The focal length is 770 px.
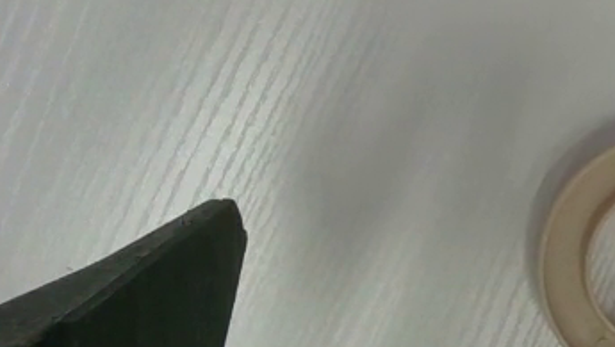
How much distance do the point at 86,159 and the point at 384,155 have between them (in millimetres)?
85

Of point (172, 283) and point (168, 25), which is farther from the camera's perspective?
point (168, 25)

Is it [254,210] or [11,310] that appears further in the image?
[254,210]

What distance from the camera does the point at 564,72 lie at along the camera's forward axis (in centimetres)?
22.0

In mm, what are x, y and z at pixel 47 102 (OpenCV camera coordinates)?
(-72, -21, 237)

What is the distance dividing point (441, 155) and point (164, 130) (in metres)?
0.080

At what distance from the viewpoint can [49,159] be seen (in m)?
0.239

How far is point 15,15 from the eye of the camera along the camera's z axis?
235mm

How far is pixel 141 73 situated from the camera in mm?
233

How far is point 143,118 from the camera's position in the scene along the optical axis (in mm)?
235

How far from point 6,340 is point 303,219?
0.476 ft

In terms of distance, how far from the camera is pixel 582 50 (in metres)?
0.219

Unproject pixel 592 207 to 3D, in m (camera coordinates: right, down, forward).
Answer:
(0.086, 0.011, 0.222)

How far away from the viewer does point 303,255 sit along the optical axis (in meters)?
0.234

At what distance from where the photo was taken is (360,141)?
229 millimetres

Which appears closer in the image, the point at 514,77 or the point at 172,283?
the point at 172,283

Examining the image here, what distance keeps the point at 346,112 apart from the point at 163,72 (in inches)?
2.11

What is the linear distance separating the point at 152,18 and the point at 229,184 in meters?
0.052

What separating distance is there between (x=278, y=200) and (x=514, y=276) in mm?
74

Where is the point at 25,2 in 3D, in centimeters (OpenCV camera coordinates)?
(-7.7, -4.9, 23.4)

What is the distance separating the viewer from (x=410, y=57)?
225 millimetres
